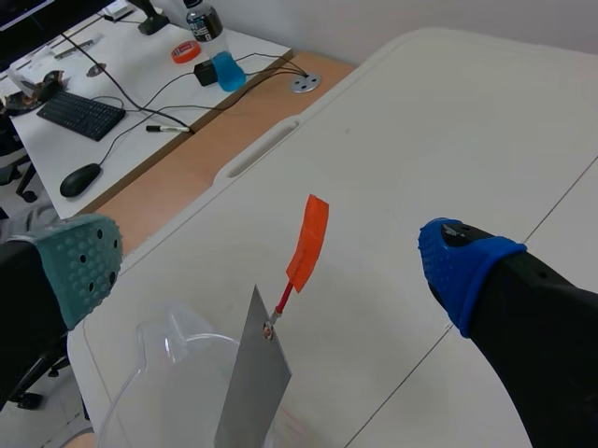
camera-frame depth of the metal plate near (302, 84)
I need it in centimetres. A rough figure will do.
approximately 85 centimetres

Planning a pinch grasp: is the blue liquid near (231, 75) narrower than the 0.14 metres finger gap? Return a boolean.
true

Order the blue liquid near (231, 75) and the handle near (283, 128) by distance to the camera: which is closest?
the handle

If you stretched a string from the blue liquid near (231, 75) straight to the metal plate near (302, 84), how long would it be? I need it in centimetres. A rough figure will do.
approximately 18 centimetres

